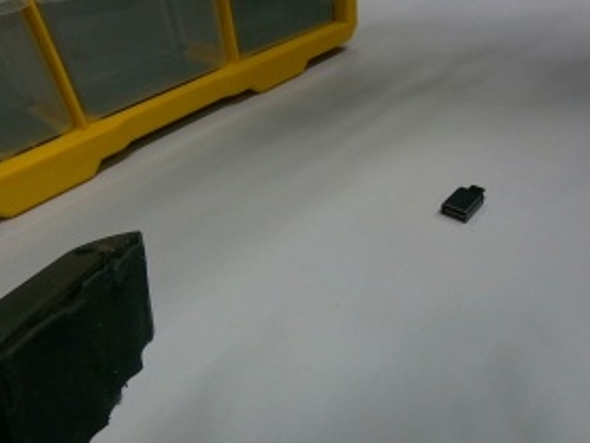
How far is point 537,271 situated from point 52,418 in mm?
186

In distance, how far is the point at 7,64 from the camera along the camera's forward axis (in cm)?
24.9

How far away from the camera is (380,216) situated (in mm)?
231

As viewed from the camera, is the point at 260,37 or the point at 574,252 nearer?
the point at 574,252

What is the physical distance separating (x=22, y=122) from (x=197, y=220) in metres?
0.112

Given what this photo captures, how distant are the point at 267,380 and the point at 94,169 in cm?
18.7

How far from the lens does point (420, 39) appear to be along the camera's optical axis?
0.432 meters

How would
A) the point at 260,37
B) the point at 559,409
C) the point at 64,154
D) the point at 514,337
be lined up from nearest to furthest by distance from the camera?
the point at 559,409 < the point at 514,337 < the point at 64,154 < the point at 260,37

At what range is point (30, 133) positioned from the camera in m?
0.269

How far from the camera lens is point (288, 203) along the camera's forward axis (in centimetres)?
24.8

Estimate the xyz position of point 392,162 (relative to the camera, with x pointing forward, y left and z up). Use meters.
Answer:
(0.269, -0.058, 0.034)

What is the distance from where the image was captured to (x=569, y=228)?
0.208m

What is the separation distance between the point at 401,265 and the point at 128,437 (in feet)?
0.407

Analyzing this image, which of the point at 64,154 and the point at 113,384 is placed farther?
the point at 64,154

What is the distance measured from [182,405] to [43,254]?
0.122 m

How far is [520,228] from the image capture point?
0.696ft

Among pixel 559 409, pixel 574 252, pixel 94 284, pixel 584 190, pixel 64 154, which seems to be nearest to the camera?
pixel 94 284

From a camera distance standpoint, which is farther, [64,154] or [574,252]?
[64,154]

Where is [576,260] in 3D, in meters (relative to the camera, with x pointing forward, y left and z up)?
(0.192, -0.124, -0.017)

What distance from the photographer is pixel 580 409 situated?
141 millimetres

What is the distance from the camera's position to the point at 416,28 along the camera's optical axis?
45.4cm

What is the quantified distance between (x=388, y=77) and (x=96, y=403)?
0.342 meters

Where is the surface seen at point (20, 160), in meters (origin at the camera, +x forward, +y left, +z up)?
(0.263, 0.148, 0.033)
